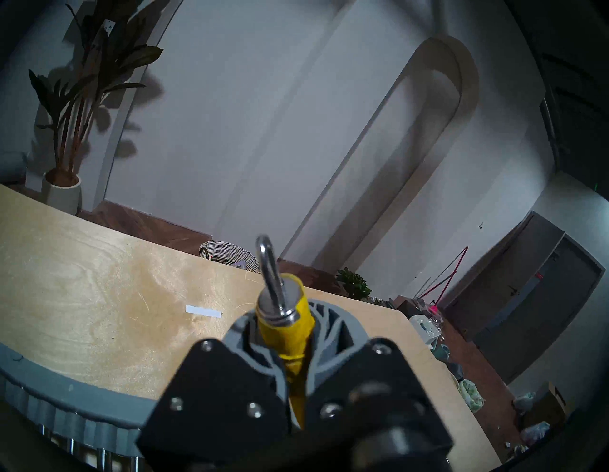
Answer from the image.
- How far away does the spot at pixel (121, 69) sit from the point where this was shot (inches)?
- 34.3 inches.
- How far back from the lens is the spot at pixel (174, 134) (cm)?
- 133.1 centimeters.
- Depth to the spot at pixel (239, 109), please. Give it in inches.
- 53.7 inches.
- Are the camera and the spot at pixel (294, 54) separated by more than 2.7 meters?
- No.
